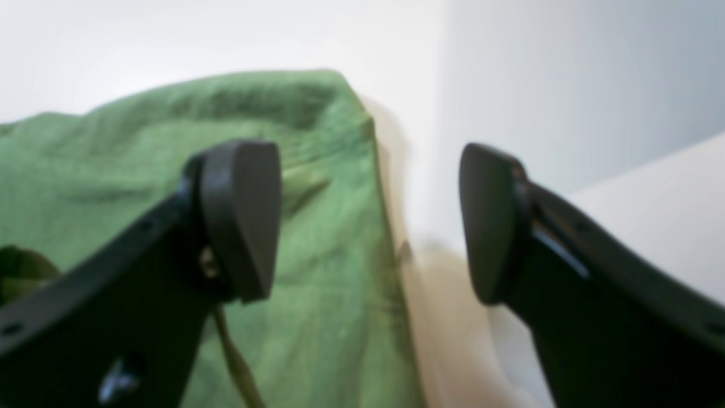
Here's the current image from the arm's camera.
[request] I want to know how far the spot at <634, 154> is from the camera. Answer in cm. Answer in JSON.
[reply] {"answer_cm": 15.5}
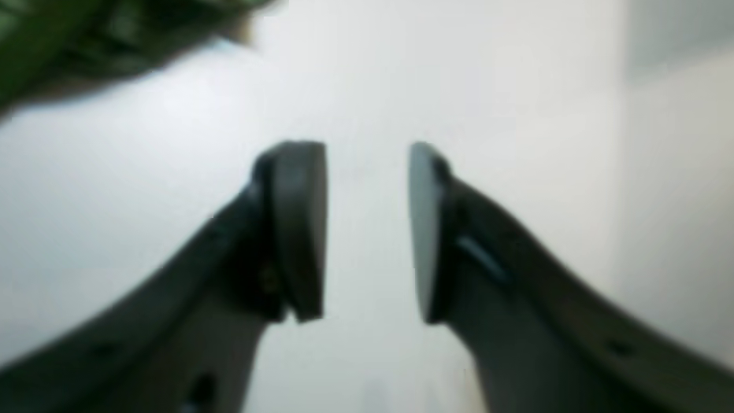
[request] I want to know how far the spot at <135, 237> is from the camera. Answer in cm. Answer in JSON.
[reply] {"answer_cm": 24.0}
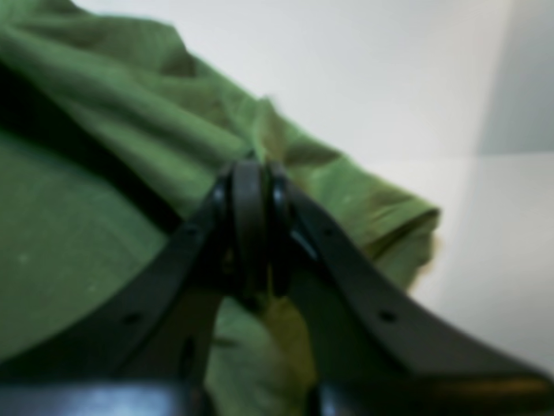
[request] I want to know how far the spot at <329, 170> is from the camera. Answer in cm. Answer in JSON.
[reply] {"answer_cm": 18.7}
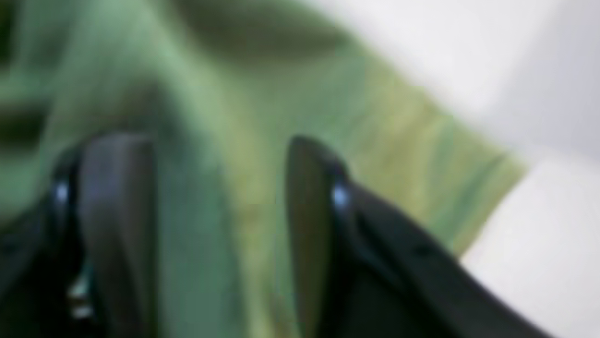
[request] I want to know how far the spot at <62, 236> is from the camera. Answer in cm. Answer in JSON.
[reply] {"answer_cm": 7.8}
